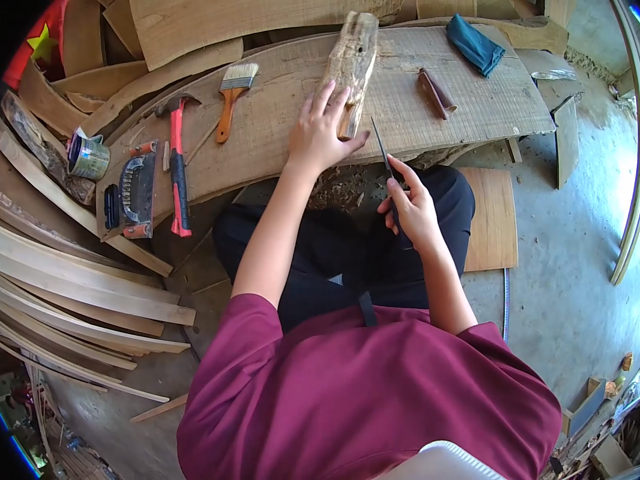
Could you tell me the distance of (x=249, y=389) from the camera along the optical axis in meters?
0.222

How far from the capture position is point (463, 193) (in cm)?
44.9

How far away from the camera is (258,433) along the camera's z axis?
0.541 ft

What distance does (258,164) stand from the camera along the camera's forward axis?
42.8 cm

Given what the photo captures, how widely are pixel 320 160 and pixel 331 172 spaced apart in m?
0.382

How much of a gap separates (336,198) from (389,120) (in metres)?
0.345

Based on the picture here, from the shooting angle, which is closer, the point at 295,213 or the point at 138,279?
the point at 295,213

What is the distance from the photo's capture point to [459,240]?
45.0 cm

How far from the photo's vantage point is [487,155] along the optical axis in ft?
2.223

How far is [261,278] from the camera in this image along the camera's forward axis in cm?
34.8

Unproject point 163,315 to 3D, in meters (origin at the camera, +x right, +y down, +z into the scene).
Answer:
(-0.519, 0.241, 0.661)

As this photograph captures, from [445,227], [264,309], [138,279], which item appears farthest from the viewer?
[138,279]

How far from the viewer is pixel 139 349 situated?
2.555 ft

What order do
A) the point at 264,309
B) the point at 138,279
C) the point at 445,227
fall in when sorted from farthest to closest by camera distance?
the point at 138,279 → the point at 445,227 → the point at 264,309

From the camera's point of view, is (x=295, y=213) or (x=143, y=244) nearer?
(x=295, y=213)

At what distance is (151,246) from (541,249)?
147.7cm

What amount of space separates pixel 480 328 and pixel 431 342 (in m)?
0.128

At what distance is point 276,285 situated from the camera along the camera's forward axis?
1.207ft

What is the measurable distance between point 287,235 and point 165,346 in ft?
2.660

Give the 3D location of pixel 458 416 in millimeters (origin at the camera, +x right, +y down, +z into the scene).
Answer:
(122, 160, 153)

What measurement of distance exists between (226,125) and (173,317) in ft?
2.048

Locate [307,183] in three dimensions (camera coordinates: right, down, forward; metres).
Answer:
(-0.019, -0.084, 0.363)

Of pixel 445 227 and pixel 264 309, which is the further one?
pixel 445 227
